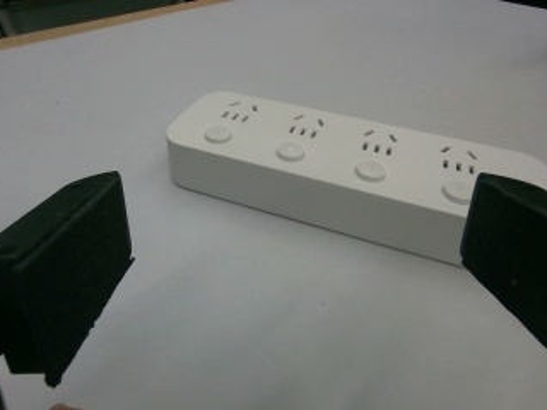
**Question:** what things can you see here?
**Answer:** i can see a white power strip, a pale tabletop and two dark gripper fingers.

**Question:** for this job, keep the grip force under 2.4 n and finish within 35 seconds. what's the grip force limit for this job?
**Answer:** under 2.4 n

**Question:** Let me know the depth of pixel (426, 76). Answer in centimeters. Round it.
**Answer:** 35

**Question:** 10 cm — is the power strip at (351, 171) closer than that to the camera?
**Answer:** No

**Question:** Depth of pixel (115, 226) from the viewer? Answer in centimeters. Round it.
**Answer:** 9

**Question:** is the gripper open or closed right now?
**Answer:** the gripper is open.

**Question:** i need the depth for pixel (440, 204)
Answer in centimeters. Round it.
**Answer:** 17

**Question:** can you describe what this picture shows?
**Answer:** a white power strip with a row of sockets and round buttons sits on a pale tabletop, with two dark gripper fingers at the sides of the view.

